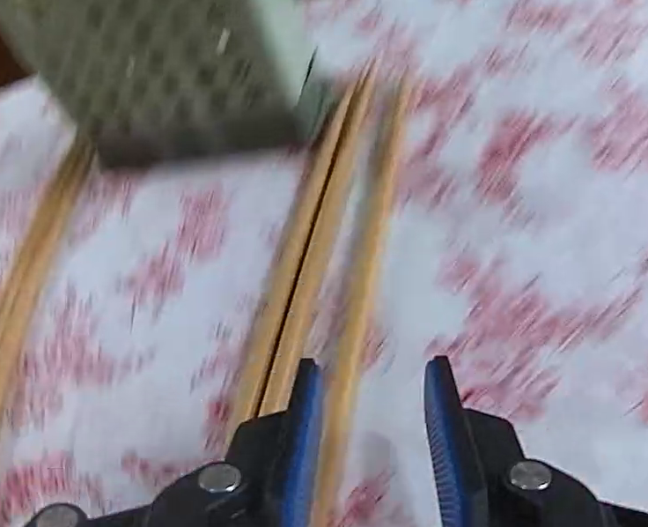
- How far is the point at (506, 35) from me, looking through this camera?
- approx. 257 mm
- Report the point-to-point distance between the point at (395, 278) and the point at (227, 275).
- approx. 65 mm
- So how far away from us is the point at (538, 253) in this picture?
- approx. 172 mm
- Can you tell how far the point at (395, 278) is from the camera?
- approx. 183 mm
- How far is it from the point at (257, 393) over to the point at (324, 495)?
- approx. 40 mm
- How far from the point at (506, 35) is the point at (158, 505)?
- approx. 270 mm
